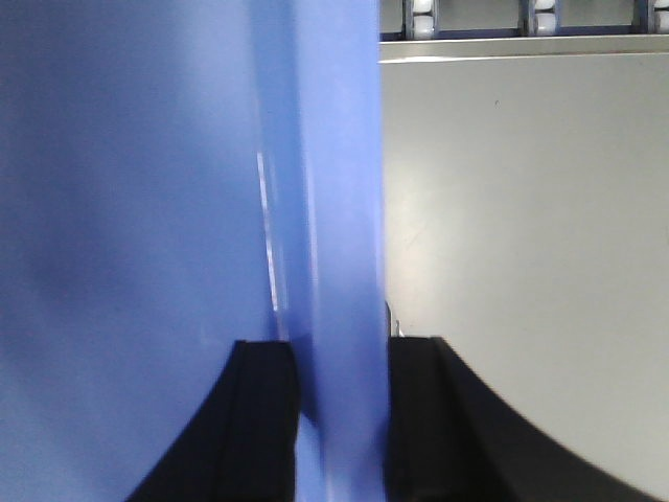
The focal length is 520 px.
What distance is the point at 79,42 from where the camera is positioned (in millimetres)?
148

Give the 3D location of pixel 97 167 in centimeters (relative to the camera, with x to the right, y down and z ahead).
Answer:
(-7.0, -2.0, 15.5)

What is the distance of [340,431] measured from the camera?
10.1 cm

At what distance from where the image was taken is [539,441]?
0.074m

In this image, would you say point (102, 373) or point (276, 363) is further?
point (102, 373)

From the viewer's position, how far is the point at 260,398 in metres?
0.089

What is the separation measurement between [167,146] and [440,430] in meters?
0.113

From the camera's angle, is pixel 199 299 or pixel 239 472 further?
pixel 199 299

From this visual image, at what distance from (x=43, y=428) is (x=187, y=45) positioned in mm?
133

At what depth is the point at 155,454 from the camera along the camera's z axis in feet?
0.574

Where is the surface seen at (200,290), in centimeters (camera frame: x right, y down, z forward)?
(-4.2, 1.8, 16.3)

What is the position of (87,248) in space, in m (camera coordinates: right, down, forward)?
(-0.076, 0.004, 0.161)

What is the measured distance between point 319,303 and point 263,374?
1.8cm

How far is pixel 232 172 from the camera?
154 mm

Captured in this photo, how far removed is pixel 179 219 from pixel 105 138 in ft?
0.104

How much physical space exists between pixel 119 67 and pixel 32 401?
0.112 metres

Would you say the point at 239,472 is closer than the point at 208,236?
Yes

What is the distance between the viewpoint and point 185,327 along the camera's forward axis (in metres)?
0.167

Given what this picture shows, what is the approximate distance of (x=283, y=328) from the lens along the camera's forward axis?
159 mm

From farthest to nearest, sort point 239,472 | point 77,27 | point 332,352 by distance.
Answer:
point 77,27, point 332,352, point 239,472

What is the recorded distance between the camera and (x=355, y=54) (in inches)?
3.90

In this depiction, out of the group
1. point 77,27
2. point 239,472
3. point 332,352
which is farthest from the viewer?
point 77,27

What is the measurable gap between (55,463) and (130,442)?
0.087ft
